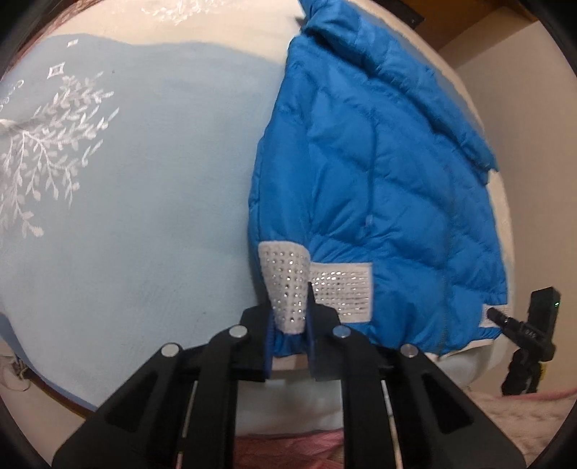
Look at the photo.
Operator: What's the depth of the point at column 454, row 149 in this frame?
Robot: about 27 centimetres
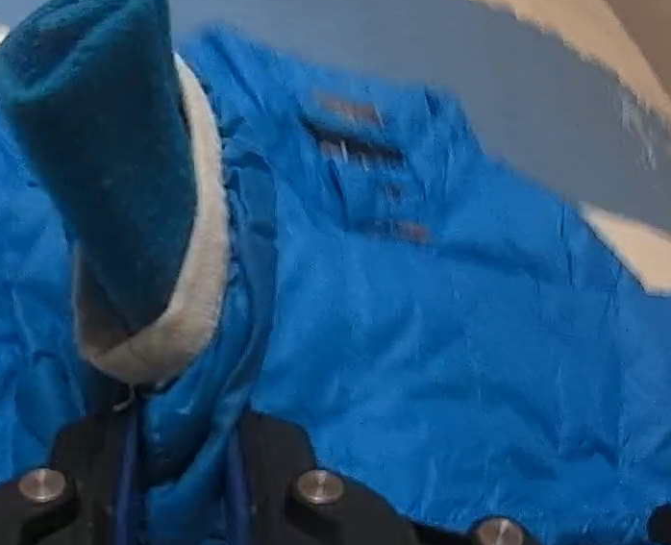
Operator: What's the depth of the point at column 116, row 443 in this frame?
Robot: about 8 centimetres
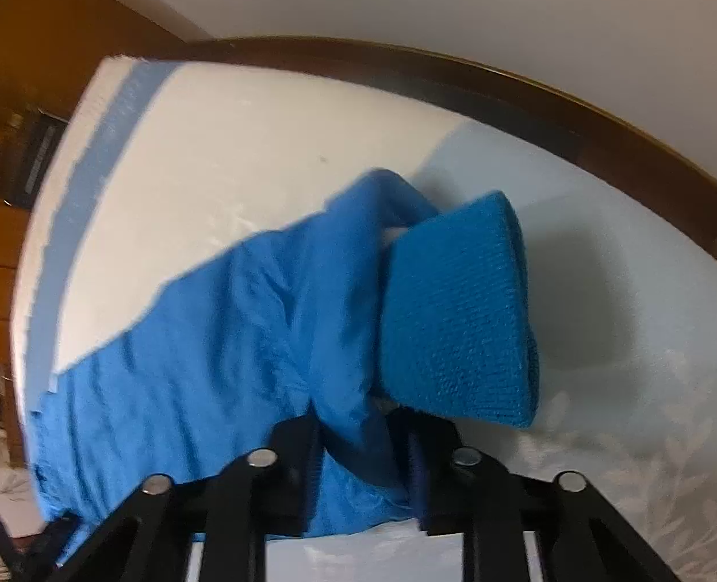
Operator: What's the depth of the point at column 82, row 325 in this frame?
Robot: about 30 centimetres
